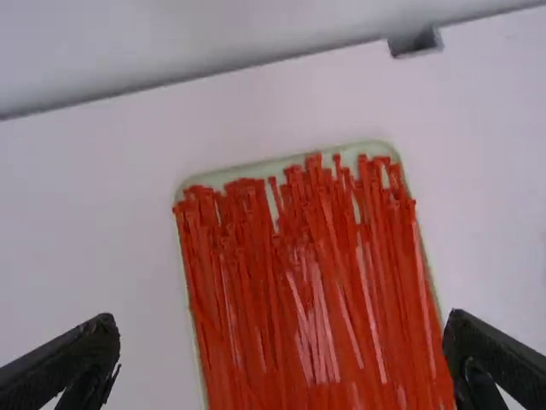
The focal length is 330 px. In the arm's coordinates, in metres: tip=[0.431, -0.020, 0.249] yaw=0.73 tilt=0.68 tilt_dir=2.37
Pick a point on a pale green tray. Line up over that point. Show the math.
Pale green tray: pixel (193, 182)
Spot straight below the gripper: (297, 296)
Offset right in the image: about -0.118 m
Offset up in the image: about 0.128 m
Image right, in the arm's axes = (cos(yaw), sin(yaw)) = (cos(0.73), sin(0.73)) = (0.745, 0.667)
Image up, in the arm's axes = (-sin(yaw), cos(yaw)) = (-0.667, 0.745)
Move = offset right * image right + offset up * image up = -0.118 * (0.745, 0.667) + 0.128 * (-0.667, 0.745) = (-0.173, 0.017) m
Target = tip + move = (0.431, -0.020) + (-0.173, 0.017) = (0.258, -0.003) m
Length of the move = sqrt((-0.173)^2 + 0.017^2) = 0.174 m
Lined up before moving (within 0.02 m)? 0.174 >= 0.02, so no
